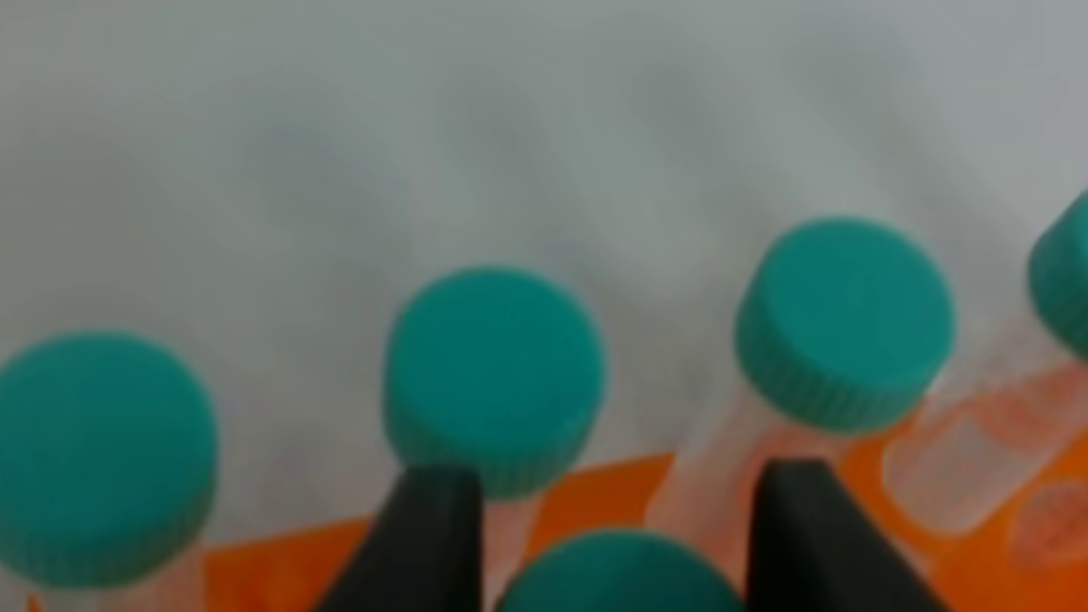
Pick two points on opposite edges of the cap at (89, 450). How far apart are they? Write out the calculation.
Physical size ≈ 2.1 cm
Opposite edges: (89, 333), (89, 585)
Apparent size = 585 - 333 = 252 px
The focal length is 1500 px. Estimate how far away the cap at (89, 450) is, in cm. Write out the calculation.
Depth = focal length * physical size / apparent size = 1500 * 2.1 / 252 = 12.5 cm
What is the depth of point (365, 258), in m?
0.266
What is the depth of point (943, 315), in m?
0.149
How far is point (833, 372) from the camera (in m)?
0.143
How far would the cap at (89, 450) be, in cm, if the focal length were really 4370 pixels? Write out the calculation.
Depth = focal length * physical size / apparent size = 4370 * 2.1 / 252 = 36.4 cm
